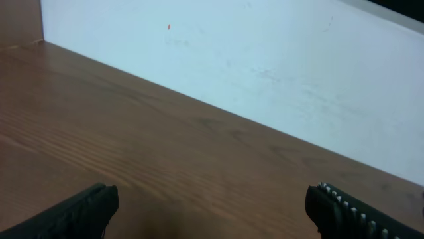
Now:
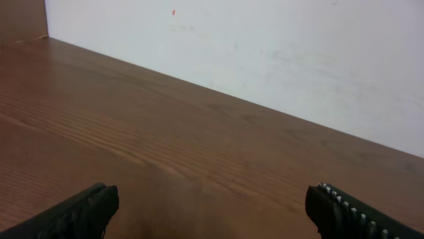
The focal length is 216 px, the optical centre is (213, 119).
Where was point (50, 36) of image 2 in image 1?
[46, 40]
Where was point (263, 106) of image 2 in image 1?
[252, 121]
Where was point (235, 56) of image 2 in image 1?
[227, 72]
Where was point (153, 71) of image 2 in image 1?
[147, 81]
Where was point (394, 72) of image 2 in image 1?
[378, 98]
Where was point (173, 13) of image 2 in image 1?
[168, 27]
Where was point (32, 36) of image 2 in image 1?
[28, 41]
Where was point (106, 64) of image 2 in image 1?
[101, 73]
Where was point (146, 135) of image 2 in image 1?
[135, 154]
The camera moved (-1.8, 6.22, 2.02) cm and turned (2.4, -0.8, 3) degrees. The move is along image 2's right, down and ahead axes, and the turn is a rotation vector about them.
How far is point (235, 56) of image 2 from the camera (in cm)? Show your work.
Same point in image 1: (227, 72)
Lens distortion: small
With the camera's turn undone = (227, 72) rotated by (-2.4, 0.8, -3) degrees = (228, 81)
Parallax in y = 81 - 56 = 25 px
Pixels from centre = 81 - 119 = -38 px
Depth = (focal length · move down - pixels from centre · move ahead) / parallax = (216 · 6.22 - (-38) · 2.02) / 25 = (1343.52 - (-76.76)) / 25 = 1420.28 / 25 = 56.8 cm
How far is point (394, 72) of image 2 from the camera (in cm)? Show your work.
Same point in image 1: (378, 98)
Lens distortion: small
With the camera's turn undone = (378, 98) rotated by (-2.4, 0.8, -3) degrees = (381, 98)
Parallax in y = 98 - 72 = 26 px
Pixels from centre = 98 - 119 = -21 px
Depth = (focal length · move down - pixels from centre · move ahead) / parallax = (216 · 6.22 - (-21) · 2.02) / 26 = (1343.52 - (-42.42)) / 26 = 1385.94 / 26 = 53.3 cm
